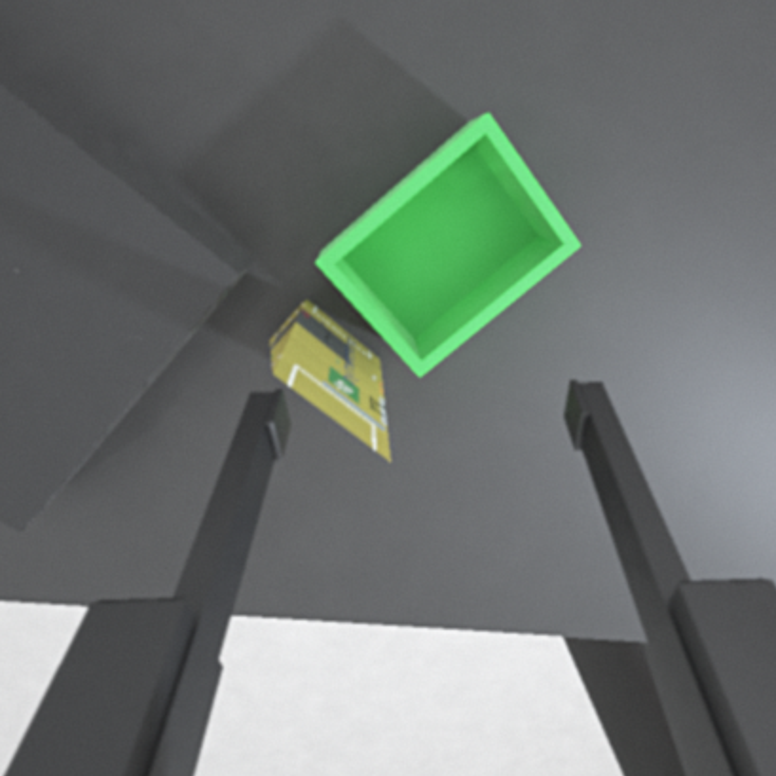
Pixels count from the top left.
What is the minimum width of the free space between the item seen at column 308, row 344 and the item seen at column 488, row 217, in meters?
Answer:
roughly 0.017 m
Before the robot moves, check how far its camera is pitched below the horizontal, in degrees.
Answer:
roughly 68°
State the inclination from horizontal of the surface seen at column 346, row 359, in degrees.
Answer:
roughly 90°
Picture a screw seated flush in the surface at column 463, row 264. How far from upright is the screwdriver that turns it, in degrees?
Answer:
roughly 0°
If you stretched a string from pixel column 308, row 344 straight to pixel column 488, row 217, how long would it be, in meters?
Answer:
roughly 0.121 m
